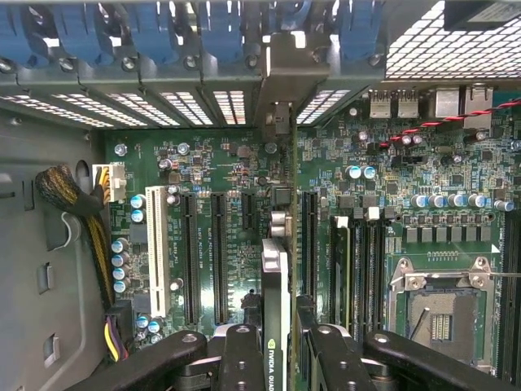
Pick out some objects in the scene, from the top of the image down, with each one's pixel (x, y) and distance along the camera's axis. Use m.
- blue plastic clip: [359, 25]; 0.094 m
- blue plastic clip: [81, 28]; 0.090 m
- blue plastic clip: [221, 35]; 0.095 m
- blue plastic clip: [154, 36]; 0.093 m
- blue plastic clip: [21, 43]; 0.093 m
- black wire bundle: [57, 186]; 0.147 m
- white pci slot: [155, 196]; 0.205 m
- black expansion slot: [247, 198]; 0.216 m
- silver capacitor: [454, 199]; 0.215 m
- black expansion slot: [218, 200]; 0.217 m
- silver capacitor: [435, 200]; 0.215 m
- silver capacitor: [477, 200]; 0.215 m
- silver capacitor: [501, 205]; 0.220 m
- black expansion slot: [309, 220]; 0.218 m
- green motherboard: [404, 241]; 0.223 m
- silver capacitor: [120, 244]; 0.213 m
- silver capacitor: [117, 260]; 0.213 m
- black expansion slot: [191, 289]; 0.221 m
- black expansion slot: [509, 369]; 0.231 m

